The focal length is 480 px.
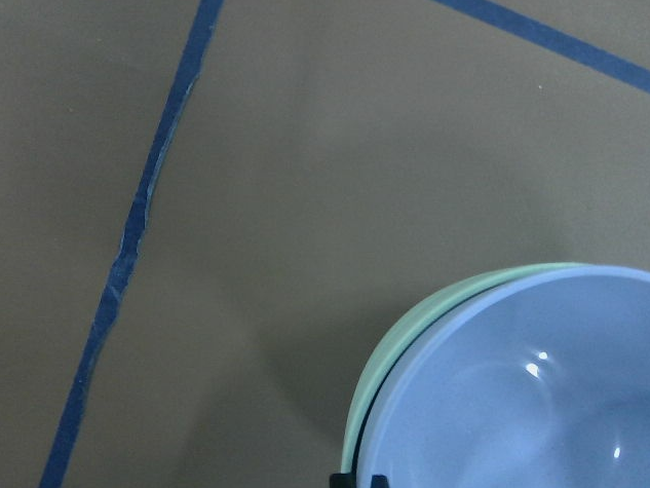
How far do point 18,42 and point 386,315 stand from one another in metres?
0.203

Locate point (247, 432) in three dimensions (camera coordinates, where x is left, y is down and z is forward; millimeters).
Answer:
(36, 89, 225)

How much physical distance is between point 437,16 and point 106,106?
15.4 centimetres

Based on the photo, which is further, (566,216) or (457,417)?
(566,216)

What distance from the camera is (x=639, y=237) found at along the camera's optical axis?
0.759ft

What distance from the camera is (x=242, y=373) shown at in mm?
223

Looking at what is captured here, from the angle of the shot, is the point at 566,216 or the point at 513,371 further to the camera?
the point at 566,216

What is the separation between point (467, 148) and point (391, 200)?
4.3 cm

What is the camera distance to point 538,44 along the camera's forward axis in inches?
8.70

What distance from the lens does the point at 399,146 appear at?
0.220 m

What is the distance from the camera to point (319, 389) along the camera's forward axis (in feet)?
0.740

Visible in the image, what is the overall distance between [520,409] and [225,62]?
0.198 meters

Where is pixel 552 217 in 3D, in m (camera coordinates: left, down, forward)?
(-0.109, -0.013, 0.227)

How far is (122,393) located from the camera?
0.720ft

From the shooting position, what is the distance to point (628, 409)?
0.196m

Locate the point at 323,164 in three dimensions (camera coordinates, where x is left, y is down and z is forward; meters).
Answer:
(0.000, -0.036, 0.218)

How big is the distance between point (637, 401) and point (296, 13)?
219mm

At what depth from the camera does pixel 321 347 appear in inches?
8.82

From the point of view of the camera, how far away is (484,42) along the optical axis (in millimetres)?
219

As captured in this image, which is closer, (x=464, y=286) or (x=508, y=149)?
(x=464, y=286)

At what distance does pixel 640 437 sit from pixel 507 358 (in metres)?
0.062
